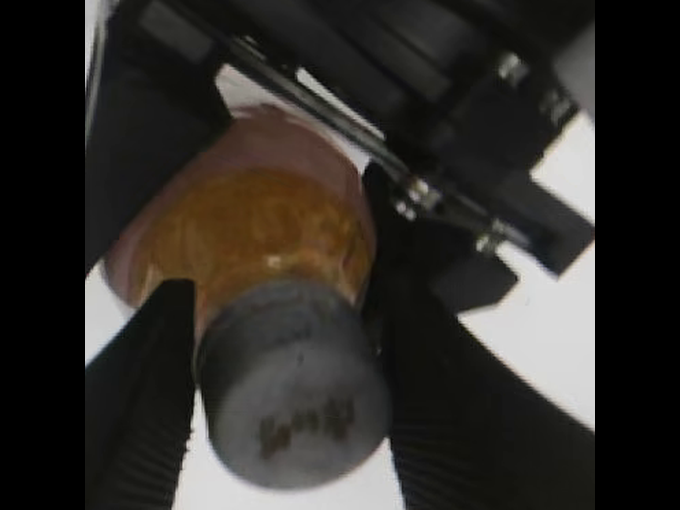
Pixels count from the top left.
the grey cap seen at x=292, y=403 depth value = 0.097m
